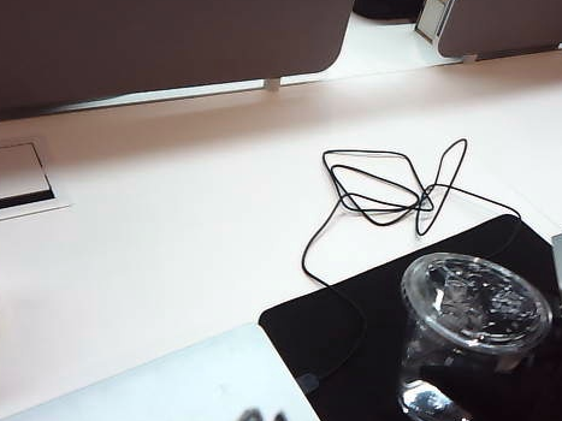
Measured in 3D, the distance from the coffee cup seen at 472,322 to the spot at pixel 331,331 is 16.1 cm.
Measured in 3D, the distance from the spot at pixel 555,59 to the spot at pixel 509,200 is 53.6 cm.
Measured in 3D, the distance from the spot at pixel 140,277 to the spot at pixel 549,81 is 83.4 cm.
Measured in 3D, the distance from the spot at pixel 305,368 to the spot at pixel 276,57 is 44.4 cm.
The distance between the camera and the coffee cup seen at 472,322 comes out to 34.6 cm.
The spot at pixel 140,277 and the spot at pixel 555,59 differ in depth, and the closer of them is the spot at pixel 140,277.
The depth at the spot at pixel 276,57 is 73.7 cm.
